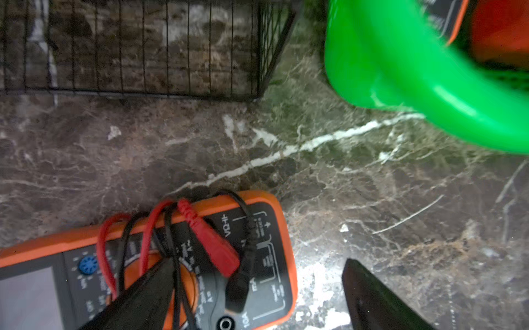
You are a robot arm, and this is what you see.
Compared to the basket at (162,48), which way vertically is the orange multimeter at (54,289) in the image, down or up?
down
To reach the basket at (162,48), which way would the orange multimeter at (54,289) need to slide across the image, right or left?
right
